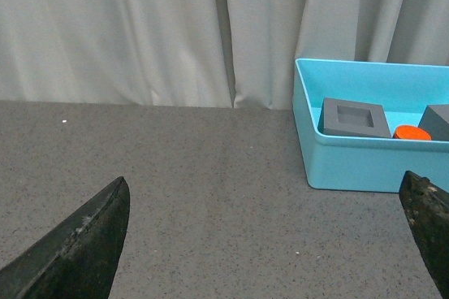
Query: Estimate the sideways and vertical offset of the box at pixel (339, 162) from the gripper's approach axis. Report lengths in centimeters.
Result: Move 13.6 cm to the right and 19.1 cm down.
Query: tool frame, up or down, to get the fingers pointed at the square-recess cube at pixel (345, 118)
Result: Go down.
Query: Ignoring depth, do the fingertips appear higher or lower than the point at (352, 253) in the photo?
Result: In the photo, the fingertips appear higher than the point at (352, 253).
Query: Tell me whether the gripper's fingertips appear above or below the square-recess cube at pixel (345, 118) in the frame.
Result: In the frame, the gripper's fingertips are below the square-recess cube at pixel (345, 118).
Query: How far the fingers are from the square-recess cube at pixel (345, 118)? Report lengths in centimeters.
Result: Distance is 41.8 cm.
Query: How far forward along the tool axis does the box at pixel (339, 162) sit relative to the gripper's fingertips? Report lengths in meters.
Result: I'd say 0.268 m.
